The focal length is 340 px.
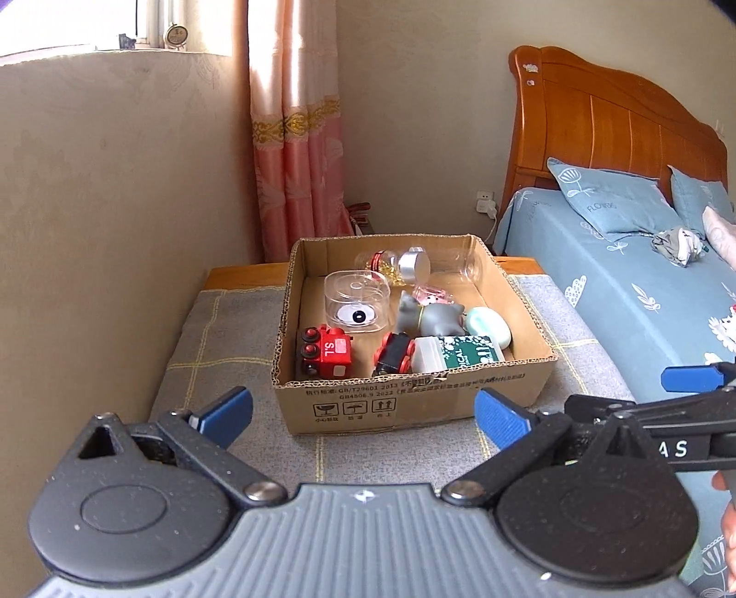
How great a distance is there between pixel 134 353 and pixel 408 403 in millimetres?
284

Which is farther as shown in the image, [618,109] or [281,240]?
[618,109]

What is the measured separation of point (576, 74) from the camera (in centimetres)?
97.4

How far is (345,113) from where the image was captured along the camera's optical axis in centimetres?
119.4

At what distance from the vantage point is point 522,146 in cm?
112.5

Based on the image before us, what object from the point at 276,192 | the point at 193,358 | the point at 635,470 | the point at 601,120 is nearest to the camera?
the point at 635,470

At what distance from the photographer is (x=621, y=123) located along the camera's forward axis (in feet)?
3.422

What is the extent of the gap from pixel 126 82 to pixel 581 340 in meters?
0.639

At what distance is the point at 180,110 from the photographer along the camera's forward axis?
370 mm

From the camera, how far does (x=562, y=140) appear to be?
109.7cm

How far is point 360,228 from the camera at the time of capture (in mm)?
1357

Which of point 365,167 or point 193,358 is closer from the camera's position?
point 193,358

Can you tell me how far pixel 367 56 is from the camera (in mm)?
1051

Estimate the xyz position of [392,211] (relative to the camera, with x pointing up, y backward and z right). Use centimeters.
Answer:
(43.6, -148.4, 12.9)

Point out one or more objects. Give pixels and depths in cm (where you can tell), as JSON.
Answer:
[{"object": "red toy train", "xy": [327, 354], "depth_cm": 32.3}, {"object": "green medical pack", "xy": [460, 357], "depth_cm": 30.7}, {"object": "clear round case", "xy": [357, 301]}, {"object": "mint case", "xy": [490, 327], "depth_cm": 36.1}, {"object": "silver lid", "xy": [400, 265], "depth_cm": 39.8}, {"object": "pink curtain", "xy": [295, 138], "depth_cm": 64.4}]

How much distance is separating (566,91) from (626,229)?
621mm

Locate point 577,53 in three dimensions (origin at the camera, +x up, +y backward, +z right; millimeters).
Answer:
(1142, -972, 955)

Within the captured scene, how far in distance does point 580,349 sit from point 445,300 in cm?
20.2
